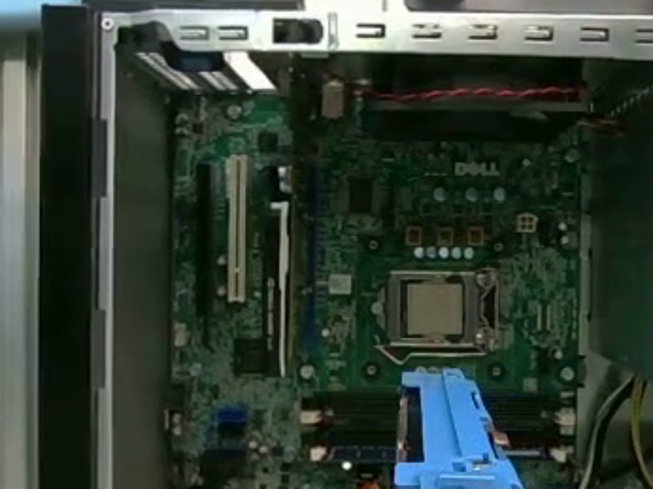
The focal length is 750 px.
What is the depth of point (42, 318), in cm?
29.0
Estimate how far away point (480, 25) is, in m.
0.29
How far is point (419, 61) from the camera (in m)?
0.30
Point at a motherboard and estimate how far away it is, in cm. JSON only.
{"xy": [346, 257], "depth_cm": 44.7}
